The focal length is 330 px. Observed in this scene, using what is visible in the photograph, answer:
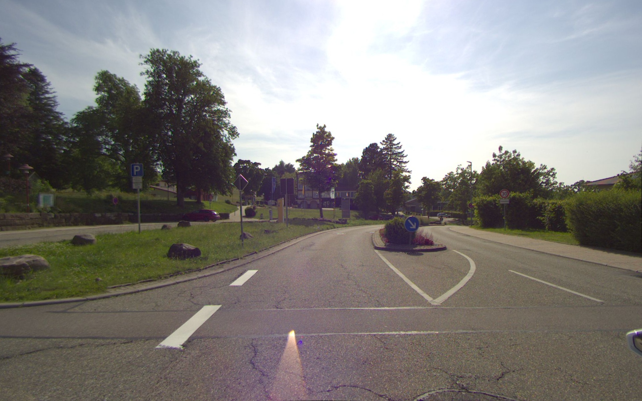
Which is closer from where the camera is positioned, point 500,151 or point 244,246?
point 244,246

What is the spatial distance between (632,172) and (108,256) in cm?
2820

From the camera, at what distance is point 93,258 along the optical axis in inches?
280

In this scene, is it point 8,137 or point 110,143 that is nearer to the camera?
point 8,137

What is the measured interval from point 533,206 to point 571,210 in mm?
14456

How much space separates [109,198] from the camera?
29.0m

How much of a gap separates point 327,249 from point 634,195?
10.7 m

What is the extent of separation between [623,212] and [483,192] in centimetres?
2736

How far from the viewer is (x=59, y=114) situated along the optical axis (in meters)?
61.3

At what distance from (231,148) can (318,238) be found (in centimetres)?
3657

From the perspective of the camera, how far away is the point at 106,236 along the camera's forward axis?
9.91 metres

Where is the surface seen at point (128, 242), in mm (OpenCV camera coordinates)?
(-5638, 1113, 9533)

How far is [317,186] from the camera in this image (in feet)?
118

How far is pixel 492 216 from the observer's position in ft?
106

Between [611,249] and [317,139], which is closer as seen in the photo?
[611,249]

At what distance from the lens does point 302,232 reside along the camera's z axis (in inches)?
739

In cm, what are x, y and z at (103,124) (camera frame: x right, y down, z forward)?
(-4133, -1408, 6180)

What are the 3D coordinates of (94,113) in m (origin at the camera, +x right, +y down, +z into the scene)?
(-40.66, -15.30, 58.47)

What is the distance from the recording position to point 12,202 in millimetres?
19567

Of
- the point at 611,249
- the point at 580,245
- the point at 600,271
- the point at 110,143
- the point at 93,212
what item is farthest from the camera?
the point at 110,143

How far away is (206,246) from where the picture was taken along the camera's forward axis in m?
9.65

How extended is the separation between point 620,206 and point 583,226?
2219mm

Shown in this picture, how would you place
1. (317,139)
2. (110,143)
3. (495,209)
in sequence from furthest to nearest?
(110,143)
(317,139)
(495,209)
